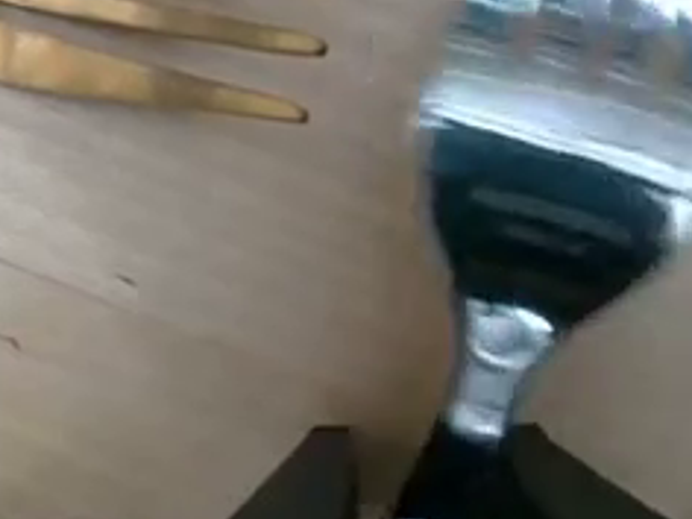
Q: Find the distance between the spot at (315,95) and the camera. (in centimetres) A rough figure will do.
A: Close to 10 centimetres.
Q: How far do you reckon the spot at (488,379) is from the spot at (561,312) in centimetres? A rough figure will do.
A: Best guess: 1 centimetre.
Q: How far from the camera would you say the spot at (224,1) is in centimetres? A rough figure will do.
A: The spot at (224,1) sits about 10 centimetres away.
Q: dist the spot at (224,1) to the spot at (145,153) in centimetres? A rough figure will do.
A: I get 2 centimetres.
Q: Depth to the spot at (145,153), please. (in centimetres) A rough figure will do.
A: The spot at (145,153) sits about 10 centimetres away.
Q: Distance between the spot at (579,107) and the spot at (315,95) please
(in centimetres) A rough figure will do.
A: I get 3 centimetres.
